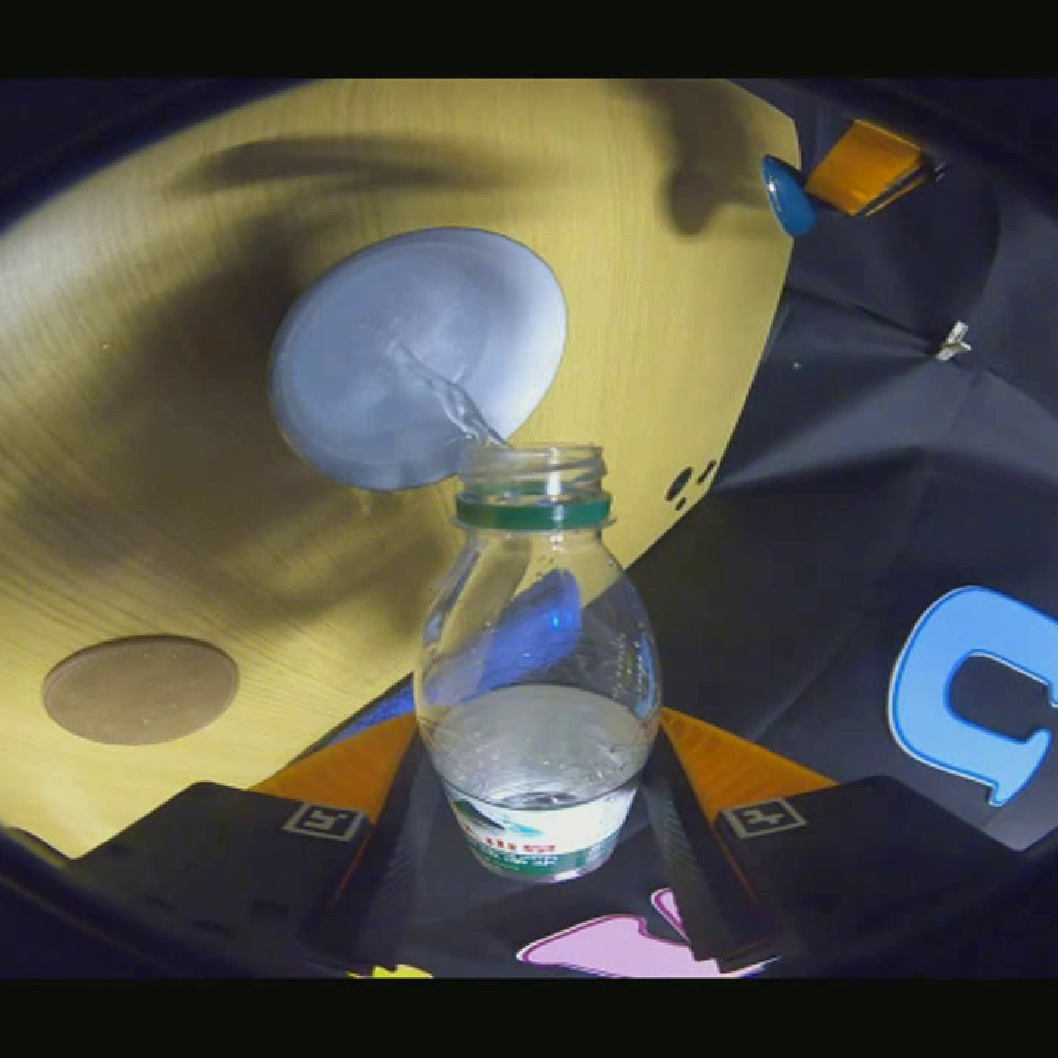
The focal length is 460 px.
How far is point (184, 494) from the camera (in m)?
0.113
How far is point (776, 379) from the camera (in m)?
0.529
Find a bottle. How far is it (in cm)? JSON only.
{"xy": [538, 663], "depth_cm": 9.3}
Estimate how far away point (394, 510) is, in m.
0.199
